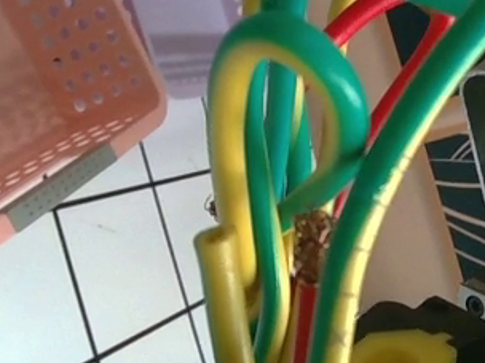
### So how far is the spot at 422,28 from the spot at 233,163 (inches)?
27.4 inches

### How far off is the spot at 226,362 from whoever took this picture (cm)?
6.8 centimetres

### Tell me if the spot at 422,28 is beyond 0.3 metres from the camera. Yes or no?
Yes

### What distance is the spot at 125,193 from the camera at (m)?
0.461 metres

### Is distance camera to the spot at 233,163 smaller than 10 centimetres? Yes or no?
Yes

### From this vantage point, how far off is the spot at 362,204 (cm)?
6.3 centimetres

